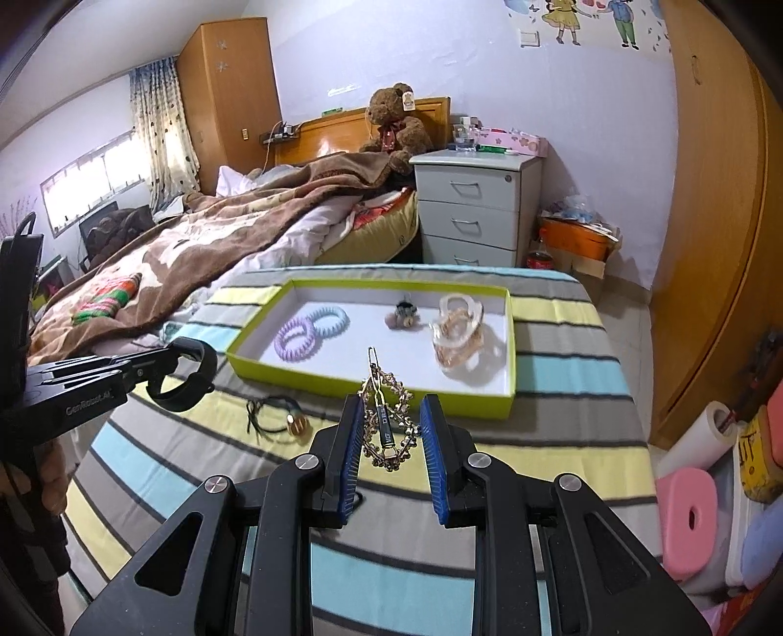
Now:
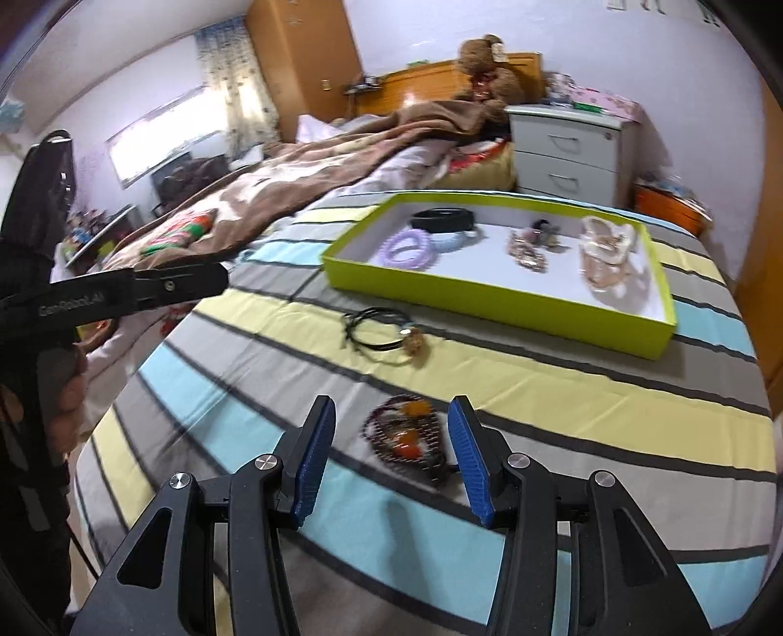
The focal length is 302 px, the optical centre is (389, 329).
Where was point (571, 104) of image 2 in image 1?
[476, 148]
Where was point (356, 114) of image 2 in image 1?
[273, 164]
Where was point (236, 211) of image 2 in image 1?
[157, 276]
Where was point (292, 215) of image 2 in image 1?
[208, 286]
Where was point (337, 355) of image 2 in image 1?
[245, 436]
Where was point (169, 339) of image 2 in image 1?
[112, 418]
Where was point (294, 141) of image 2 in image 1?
[213, 193]
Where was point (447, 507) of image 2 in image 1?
[329, 545]
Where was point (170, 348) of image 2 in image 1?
[114, 427]
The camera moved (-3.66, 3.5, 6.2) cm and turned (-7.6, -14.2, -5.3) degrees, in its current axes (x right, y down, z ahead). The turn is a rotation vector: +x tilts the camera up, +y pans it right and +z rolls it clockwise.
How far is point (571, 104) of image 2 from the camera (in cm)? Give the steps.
In image 1: (476, 148)
Lens distortion: too large to triangulate
Estimated depth: about 70.5 cm
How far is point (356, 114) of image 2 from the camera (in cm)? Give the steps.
In image 1: (273, 164)
Lens distortion: too large to triangulate
Estimated depth: about 183.7 cm
